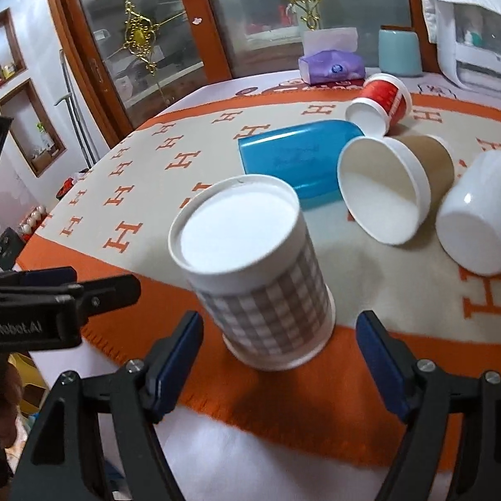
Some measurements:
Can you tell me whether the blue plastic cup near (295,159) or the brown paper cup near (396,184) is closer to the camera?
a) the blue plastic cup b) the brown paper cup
b
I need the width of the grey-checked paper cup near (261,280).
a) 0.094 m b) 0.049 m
b
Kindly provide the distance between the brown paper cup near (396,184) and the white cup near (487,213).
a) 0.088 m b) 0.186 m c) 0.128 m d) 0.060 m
d
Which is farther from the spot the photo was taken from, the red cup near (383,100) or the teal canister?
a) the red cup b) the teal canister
b
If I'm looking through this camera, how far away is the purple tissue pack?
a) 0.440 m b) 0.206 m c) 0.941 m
a
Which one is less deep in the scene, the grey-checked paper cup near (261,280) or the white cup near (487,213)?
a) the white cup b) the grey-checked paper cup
b
